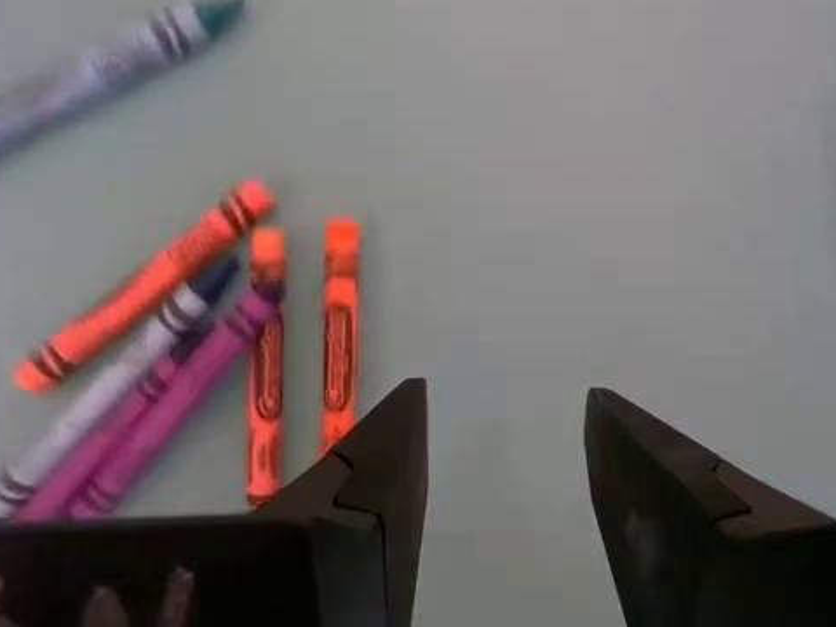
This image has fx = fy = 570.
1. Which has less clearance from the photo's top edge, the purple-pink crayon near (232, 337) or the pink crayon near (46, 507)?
the purple-pink crayon
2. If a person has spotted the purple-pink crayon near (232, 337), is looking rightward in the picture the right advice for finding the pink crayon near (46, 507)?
no
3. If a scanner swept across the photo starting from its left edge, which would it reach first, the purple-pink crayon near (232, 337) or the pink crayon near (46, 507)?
the pink crayon
